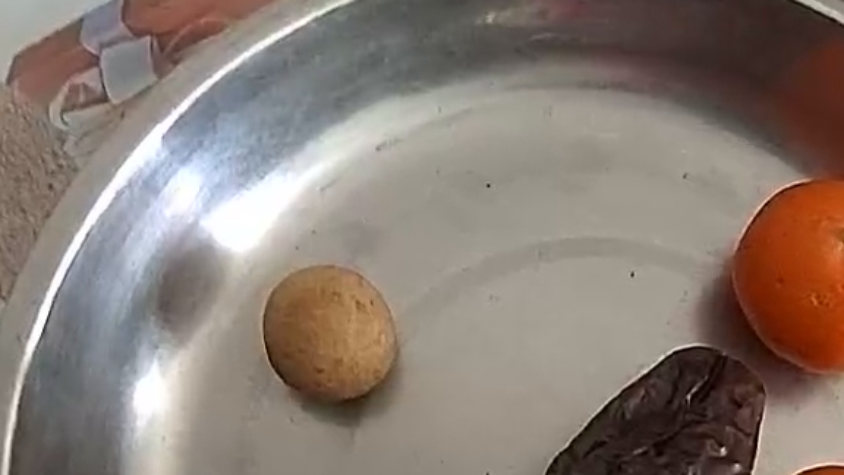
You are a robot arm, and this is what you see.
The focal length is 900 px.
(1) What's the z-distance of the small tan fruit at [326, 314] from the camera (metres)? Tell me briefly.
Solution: It's roughly 0.166 m from the lens.
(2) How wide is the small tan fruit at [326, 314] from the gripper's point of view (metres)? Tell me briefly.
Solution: Best guess: 0.025 m.
